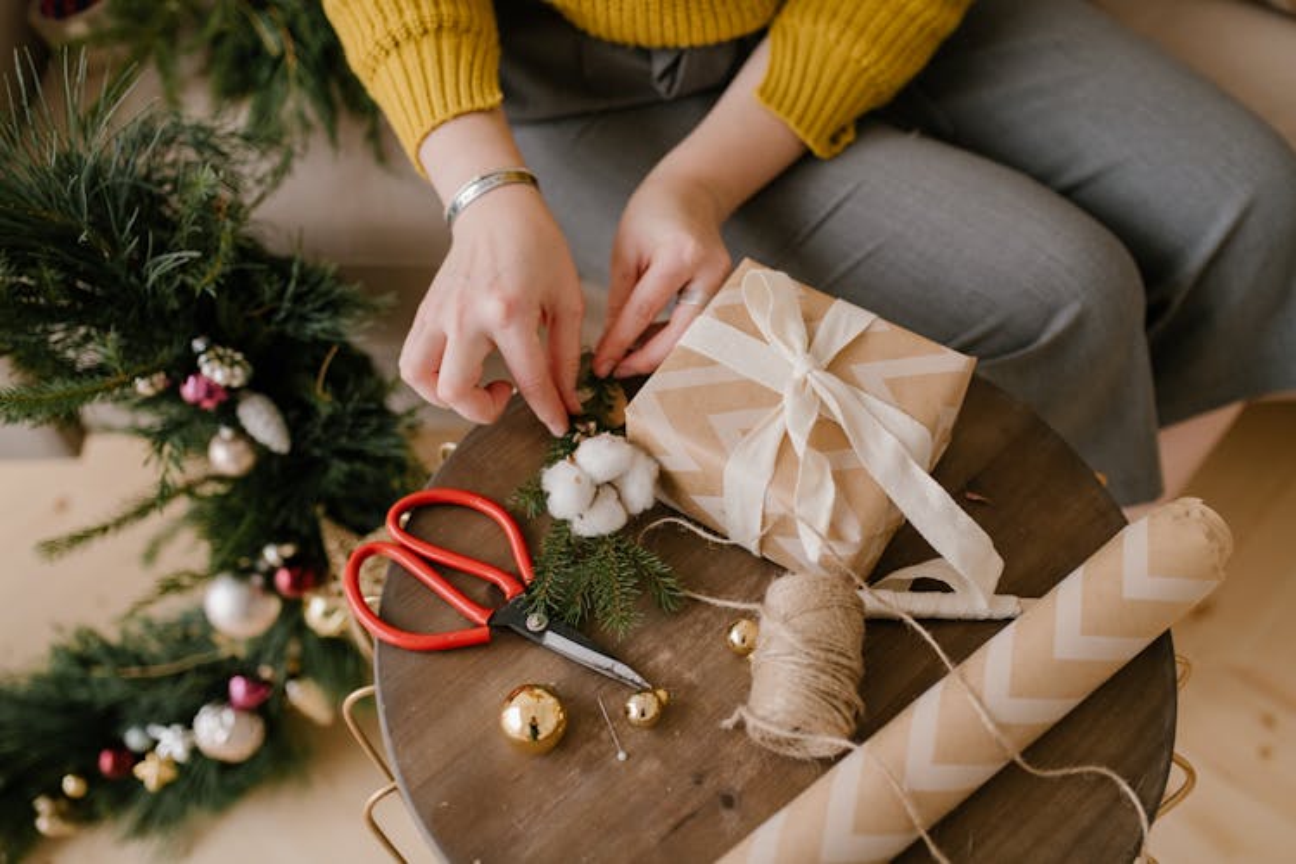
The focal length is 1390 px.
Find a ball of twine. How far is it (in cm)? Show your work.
Pixel: (807, 667)
Opposite edges: (795, 757), (818, 574)
Apparent span = sqrt((818 - 795)^2 + (757 - 574)^2) = 184 px
Real span: about 9.4 cm
Distance from the camera = focal length * real span / apparent span = 1390 * 9.4 / 184 = 71.0 cm
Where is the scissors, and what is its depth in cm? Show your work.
Pixel: (474, 612)
Opposite edges: (356, 546), (650, 685)
Apparent span = sqrt((650 - 356)^2 + (685 - 546)^2) = 325 px
Real span: about 18.1 cm
Distance from the camera = focal length * real span / apparent span = 1390 * 18.1 / 325 = 77.4 cm
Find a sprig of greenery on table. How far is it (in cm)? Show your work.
Pixel: (593, 559)
Opposite edges: (586, 358), (603, 628)
Apparent span = sqrt((603 - 586)^2 + (628 - 358)^2) = 271 px
Real span: about 15.1 cm
Distance from the camera = focal length * real span / apparent span = 1390 * 15.1 / 271 = 77.5 cm
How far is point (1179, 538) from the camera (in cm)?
69.0
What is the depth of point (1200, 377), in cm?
104.5
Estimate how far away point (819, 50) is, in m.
0.917
